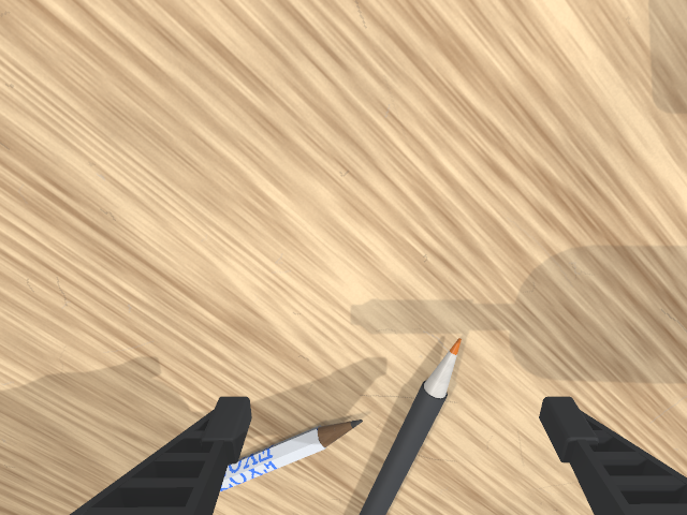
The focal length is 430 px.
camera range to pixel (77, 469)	7.6 in
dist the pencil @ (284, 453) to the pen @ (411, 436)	2.0 in
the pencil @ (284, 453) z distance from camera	6.9 in
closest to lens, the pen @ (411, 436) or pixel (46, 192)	pixel (46, 192)
